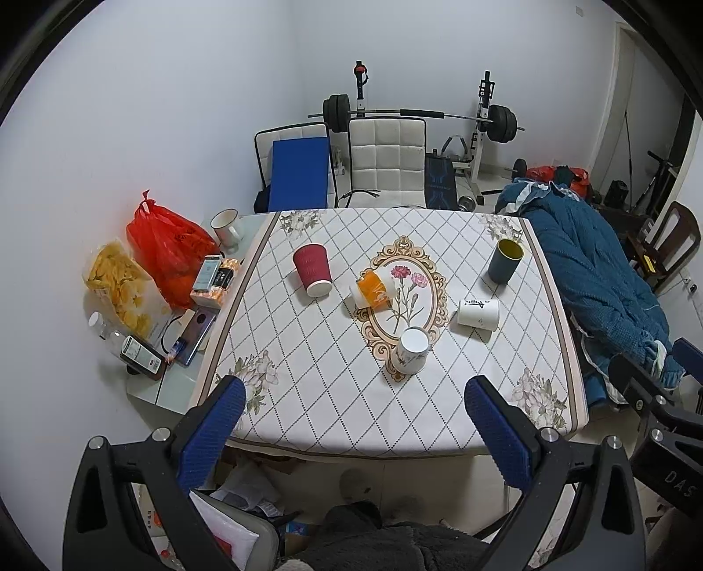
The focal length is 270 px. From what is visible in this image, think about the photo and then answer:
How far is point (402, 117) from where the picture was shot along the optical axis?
1.12 m

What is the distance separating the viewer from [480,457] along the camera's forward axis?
0.94 m

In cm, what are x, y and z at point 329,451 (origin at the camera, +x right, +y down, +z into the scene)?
(-4.5, 28.5, 44.4)

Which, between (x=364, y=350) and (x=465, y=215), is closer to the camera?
(x=364, y=350)

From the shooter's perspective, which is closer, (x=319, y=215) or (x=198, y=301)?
(x=198, y=301)

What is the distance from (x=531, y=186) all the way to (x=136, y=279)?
214.6 centimetres

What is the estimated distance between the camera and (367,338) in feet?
1.86

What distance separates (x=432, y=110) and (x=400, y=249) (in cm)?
192.3

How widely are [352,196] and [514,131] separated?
143.5 centimetres

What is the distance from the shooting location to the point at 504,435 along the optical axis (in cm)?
7.3

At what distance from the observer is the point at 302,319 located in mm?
608

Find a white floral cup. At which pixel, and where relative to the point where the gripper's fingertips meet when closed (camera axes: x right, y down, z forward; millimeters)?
(412, 350), offset (102, 55, 321)

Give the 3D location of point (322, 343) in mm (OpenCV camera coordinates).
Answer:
(-65, 96, 570)

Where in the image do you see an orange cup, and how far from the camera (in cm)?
(372,289), 56.3 cm

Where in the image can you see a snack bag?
(120, 283)

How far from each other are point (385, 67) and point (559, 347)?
2.22 meters

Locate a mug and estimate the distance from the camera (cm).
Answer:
[226, 226], 71.2 cm

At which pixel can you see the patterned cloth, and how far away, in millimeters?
(307,374), 530 millimeters

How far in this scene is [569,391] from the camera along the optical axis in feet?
1.43

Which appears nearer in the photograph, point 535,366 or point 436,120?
point 535,366

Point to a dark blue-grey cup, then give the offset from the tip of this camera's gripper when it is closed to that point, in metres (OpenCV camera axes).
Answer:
(505, 261), offset (0.353, -0.121, 0.421)

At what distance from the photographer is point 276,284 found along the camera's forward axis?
0.68 meters

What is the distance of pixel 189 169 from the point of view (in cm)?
74.9
